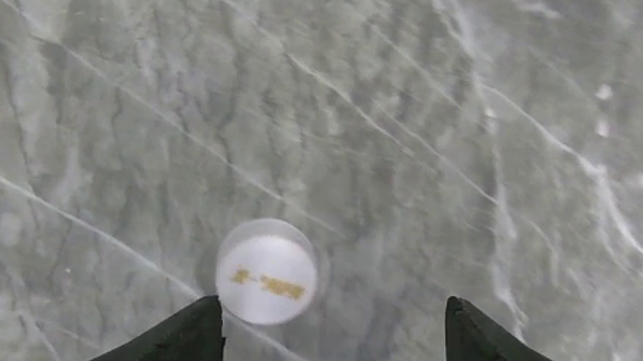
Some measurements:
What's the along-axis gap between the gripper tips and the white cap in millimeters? around 19 mm
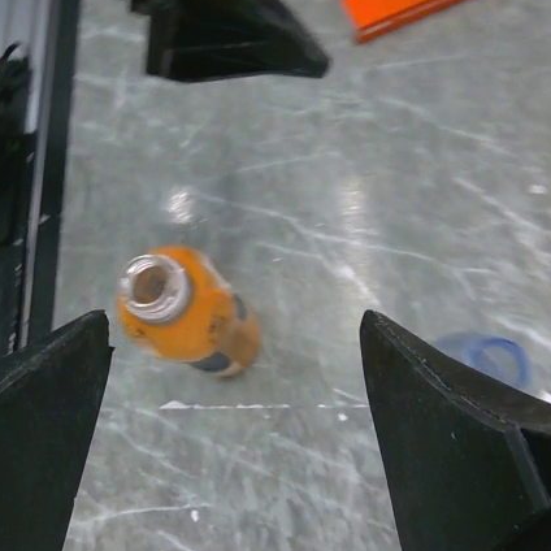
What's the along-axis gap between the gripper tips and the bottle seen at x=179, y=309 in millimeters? around 59 mm
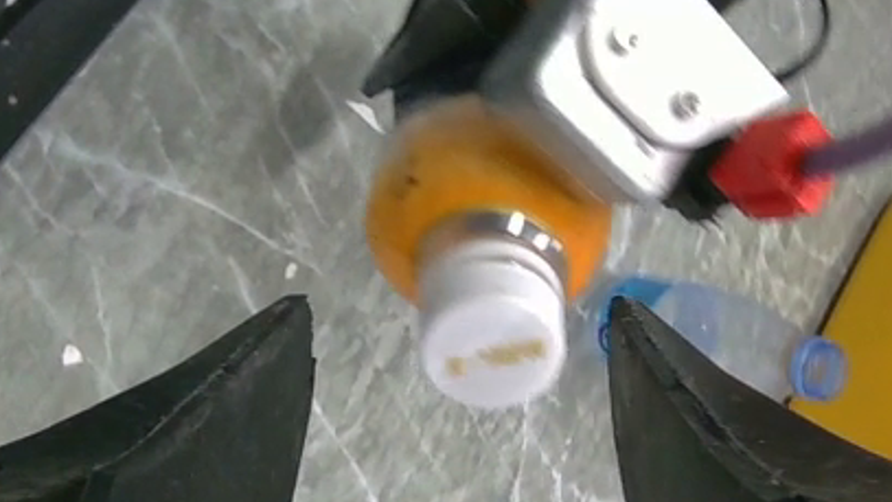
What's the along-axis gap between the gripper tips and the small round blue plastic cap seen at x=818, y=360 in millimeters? around 137 mm
